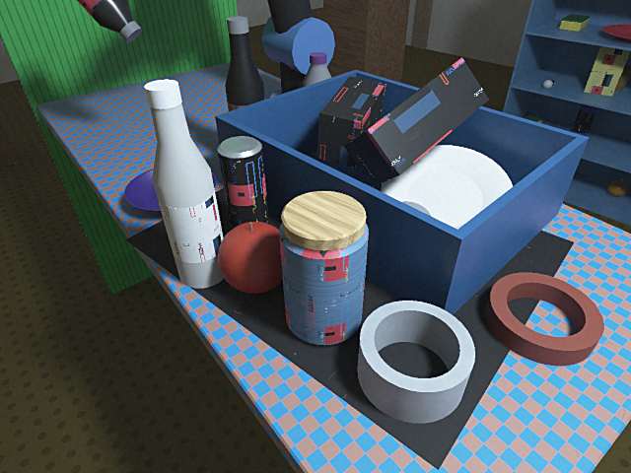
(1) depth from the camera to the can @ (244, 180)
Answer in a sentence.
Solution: The can @ (244, 180) is at a depth of 20.3 in.
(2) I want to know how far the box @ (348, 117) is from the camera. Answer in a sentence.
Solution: The estimated depth of the box @ (348, 117) from the camera is 23.2 in.
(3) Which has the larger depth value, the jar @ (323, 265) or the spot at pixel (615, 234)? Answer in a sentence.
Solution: Of the pair the jar @ (323, 265) and the spot at pixel (615, 234), the one farther out is the spot at pixel (615, 234).
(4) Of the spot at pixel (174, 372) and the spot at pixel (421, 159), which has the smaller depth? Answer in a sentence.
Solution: Between the spot at pixel (174, 372) and the spot at pixel (421, 159), the one that comes first in depth is the spot at pixel (421, 159).
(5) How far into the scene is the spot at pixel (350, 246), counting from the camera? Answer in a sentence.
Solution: The spot at pixel (350, 246) has a depth from the camera of 14.7 in.
